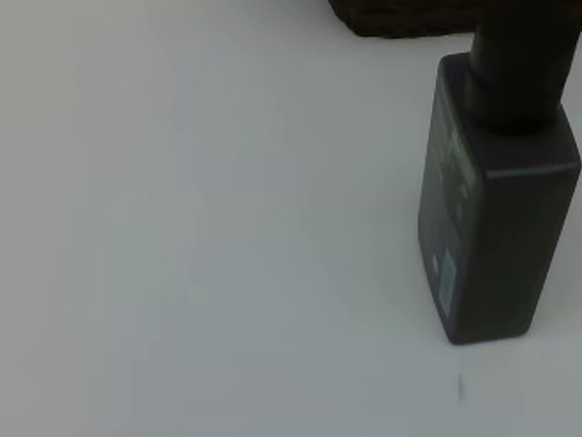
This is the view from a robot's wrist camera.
- range the dark green pump bottle near (x=498, y=214) to point (x=85, y=349): 6.6 inches
- direct distance point (x=304, y=298)–point (x=371, y=270): 1.2 inches
- lens-to-dark green pump bottle near (x=498, y=214) distance: 13.7 inches
- point (x=94, y=321) to point (x=351, y=127) dist: 5.8 inches
- point (x=358, y=397) ↔ point (x=249, y=30) distance: 8.2 inches
- camera range to point (x=351, y=127): 19.1 inches
- sensor-to-point (x=358, y=397) distance: 15.7 inches
